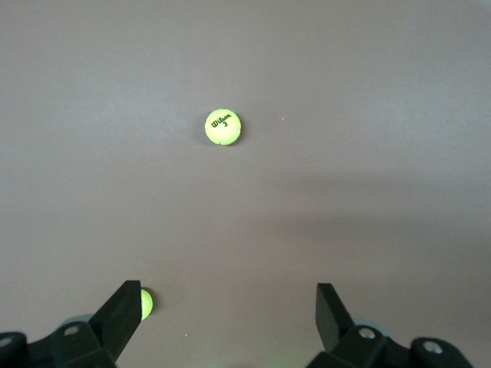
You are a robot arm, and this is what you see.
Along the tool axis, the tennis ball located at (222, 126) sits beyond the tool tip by 40 centimetres.
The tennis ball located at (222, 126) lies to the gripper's left.
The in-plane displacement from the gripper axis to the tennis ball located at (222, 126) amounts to 4 centimetres to the left and 14 centimetres up.
